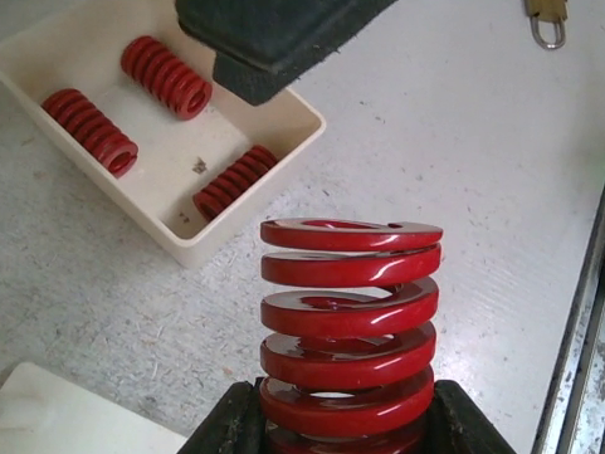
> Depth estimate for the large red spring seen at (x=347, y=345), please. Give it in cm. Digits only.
8.1
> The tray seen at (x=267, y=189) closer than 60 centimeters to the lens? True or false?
True
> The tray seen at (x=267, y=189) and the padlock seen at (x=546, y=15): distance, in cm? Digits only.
34.4
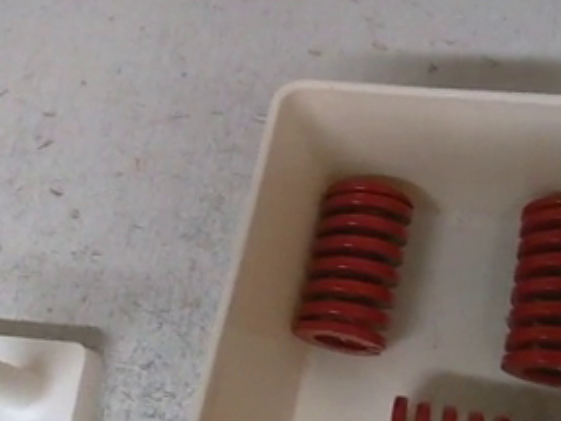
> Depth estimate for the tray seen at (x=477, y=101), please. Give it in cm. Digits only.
21.7
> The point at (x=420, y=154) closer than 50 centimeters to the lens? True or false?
True
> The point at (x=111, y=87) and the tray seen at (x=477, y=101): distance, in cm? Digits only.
17.3
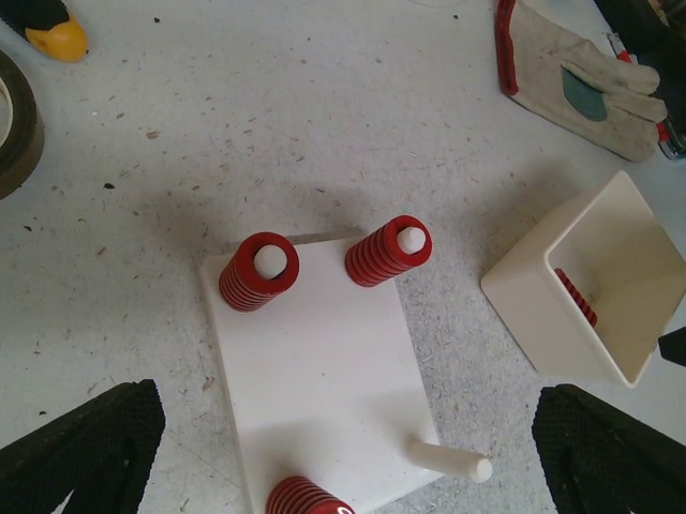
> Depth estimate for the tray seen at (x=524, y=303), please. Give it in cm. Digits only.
30.2
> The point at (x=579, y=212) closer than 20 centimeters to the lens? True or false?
False
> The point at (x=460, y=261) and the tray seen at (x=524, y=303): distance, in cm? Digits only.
5.8
